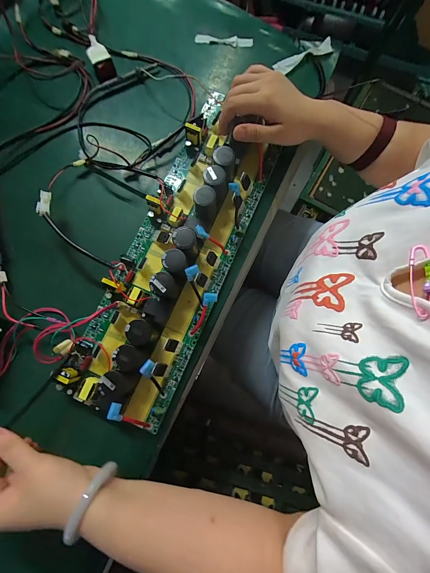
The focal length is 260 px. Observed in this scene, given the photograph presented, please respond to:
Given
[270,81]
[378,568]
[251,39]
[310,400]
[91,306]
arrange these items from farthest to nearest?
[251,39] > [91,306] > [270,81] > [310,400] > [378,568]

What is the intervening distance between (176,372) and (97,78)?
0.458 meters

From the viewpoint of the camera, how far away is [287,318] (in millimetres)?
280

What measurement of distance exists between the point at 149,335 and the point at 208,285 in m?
0.103

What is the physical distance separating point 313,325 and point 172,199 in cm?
25.3

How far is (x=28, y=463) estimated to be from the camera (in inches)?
9.39

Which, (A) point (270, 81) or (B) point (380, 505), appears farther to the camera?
(A) point (270, 81)

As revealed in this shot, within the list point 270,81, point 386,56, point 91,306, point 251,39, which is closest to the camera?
point 270,81

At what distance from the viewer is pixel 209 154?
0.368 m

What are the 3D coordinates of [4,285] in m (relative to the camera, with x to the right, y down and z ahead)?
(-0.274, -0.001, 0.333)

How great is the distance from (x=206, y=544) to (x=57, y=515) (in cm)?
13.6

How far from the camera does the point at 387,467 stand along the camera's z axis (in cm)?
16.9

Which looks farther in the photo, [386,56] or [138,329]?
[386,56]

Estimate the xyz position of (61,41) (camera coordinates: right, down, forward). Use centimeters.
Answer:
(-24.1, -38.5, 40.2)

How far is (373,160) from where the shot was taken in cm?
35.8

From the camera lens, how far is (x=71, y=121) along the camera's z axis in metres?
0.383

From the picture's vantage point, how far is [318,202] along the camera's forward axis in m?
0.794

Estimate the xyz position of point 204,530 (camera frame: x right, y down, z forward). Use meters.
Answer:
(-0.010, 0.230, 0.241)

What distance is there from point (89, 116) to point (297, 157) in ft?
1.074

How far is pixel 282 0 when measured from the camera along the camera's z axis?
93.8 cm

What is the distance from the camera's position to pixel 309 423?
0.722 feet

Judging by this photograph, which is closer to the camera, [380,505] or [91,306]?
[380,505]

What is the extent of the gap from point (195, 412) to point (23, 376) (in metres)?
0.652
